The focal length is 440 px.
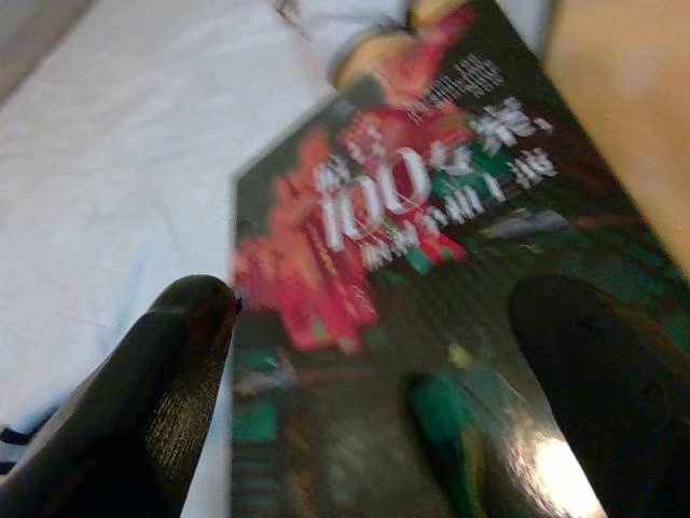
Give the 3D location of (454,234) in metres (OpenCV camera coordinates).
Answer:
(0.034, -0.007, 0.136)

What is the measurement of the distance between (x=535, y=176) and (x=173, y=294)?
10.2 cm

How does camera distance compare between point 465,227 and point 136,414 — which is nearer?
point 136,414

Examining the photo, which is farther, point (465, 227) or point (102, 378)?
point (465, 227)

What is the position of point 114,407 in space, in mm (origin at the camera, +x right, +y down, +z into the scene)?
(-30, 20, 57)

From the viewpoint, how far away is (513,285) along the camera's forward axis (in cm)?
11.1

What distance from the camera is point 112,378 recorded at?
6.1 centimetres

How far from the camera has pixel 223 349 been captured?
3.66 inches

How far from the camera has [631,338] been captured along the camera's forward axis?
67 mm

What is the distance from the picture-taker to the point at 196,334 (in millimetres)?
76

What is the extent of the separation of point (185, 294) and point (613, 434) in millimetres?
78

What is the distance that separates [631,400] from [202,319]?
7.1 cm

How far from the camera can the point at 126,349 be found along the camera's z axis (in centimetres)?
6.7

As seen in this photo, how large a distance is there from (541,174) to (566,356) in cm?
6.3

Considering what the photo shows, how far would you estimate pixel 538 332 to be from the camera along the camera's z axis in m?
0.090

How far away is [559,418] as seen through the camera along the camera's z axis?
0.281 feet

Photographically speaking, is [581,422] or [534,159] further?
[534,159]
